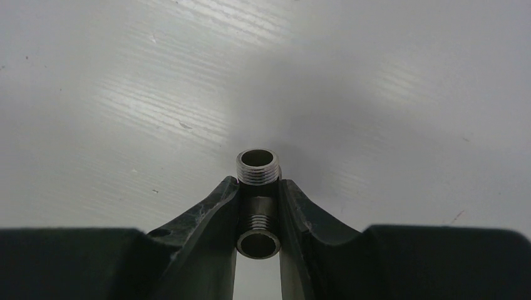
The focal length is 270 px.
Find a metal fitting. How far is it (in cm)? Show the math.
Location: (258, 167)
Opposite edges: (258, 149), (258, 259)
Size in the image = 259 - 149 = 110 px
Real size: about 5.3 cm
Distance from the camera = focal length * real size / size in the image = 270 * 5.3 / 110 = 13.0 cm
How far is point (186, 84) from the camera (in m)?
0.179
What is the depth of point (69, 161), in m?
0.195
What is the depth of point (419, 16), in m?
0.170
